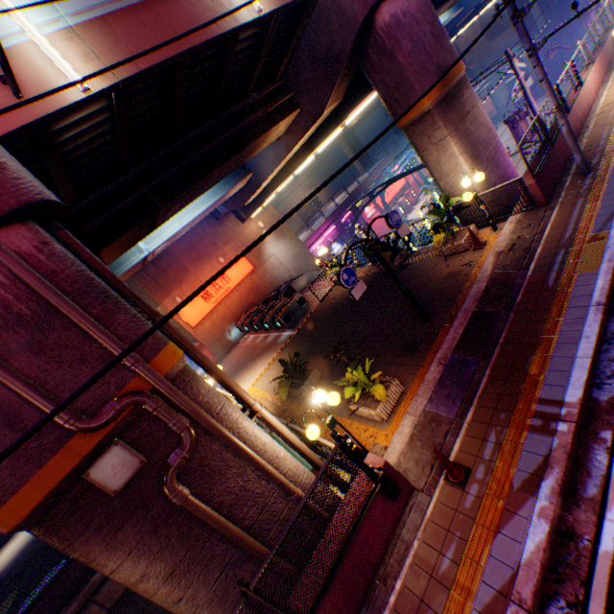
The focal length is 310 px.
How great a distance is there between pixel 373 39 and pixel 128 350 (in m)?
12.1

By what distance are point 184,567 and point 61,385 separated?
363 centimetres

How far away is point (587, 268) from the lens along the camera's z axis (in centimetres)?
707

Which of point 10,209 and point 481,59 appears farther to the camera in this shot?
point 481,59

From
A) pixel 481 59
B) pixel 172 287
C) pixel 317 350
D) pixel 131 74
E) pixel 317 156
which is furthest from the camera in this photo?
pixel 317 156

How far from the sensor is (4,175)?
4.43m

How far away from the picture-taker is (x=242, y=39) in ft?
28.2

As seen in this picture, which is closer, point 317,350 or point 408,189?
point 317,350

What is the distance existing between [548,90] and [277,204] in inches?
1943

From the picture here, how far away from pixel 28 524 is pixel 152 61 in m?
8.44

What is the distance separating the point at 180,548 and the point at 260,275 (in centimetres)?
2101

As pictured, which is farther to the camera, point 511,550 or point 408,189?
point 408,189

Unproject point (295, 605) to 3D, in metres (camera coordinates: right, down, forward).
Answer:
(-0.16, 4.20, 4.32)

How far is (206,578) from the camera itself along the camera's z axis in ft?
17.4

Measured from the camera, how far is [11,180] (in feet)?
14.6

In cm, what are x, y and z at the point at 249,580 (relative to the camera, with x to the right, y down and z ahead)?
(-78, 374, 419)

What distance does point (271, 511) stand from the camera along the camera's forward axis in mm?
5984

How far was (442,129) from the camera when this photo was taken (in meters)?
10.5

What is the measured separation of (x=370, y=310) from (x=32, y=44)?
1131 cm

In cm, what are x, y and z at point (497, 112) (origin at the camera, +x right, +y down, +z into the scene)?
(2671, -2725, 4306)

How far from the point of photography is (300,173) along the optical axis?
192 ft

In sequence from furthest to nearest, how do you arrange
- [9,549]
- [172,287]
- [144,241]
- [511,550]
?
[9,549] → [172,287] → [144,241] → [511,550]

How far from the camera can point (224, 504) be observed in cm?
556
